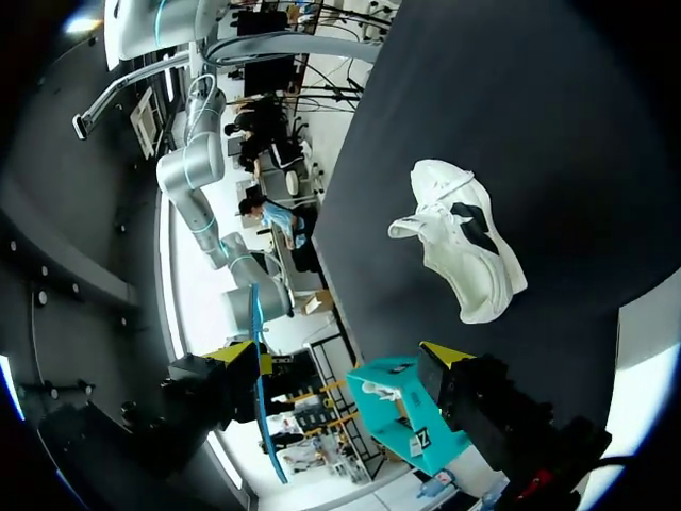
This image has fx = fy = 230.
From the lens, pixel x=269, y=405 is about 173.2 centimeters away.
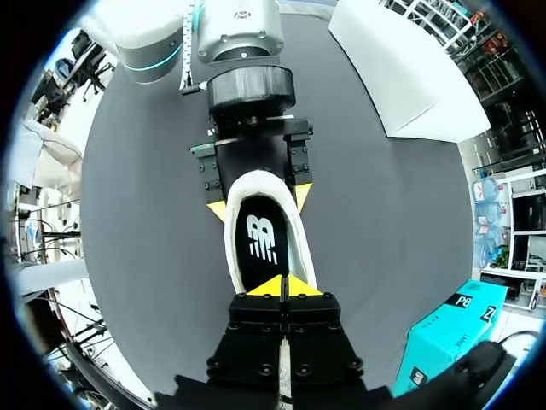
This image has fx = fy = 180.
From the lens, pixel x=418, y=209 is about 26.6 centimeters away.
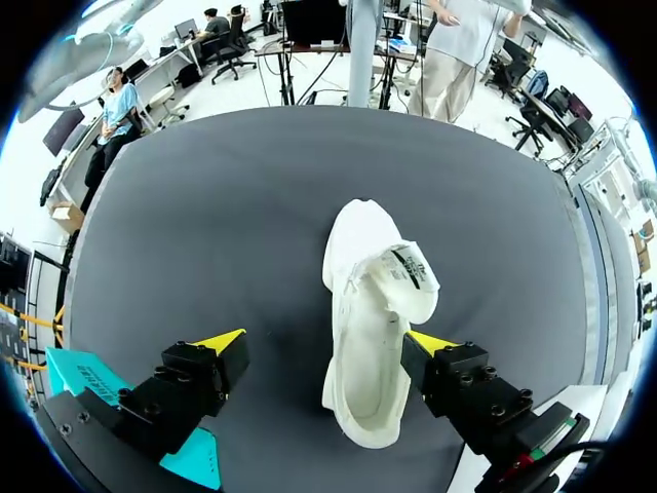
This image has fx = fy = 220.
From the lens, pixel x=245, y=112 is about 43.6 centimeters away.
